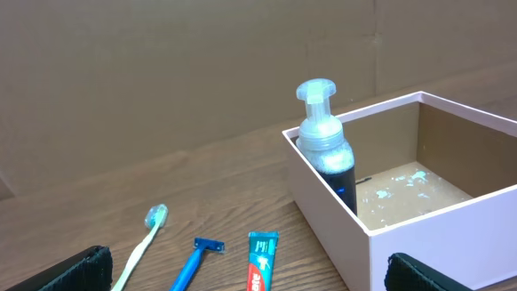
(1) If the image gets a direction arrow showing which way the gripper must move to reach the bottle near (x=322, y=145), does it point left or right?
Solution: Right.
(2) If this image loads line by line from the bottom up, which of the teal toothpaste tube or the bottle near (x=322, y=145) appears on screen first?
Solution: The teal toothpaste tube.
(3) If the box near (x=465, y=234) were knocked straight sideways toward the farther of the photo's left and right edges, which edge would it head for, right or left?
Solution: Left.
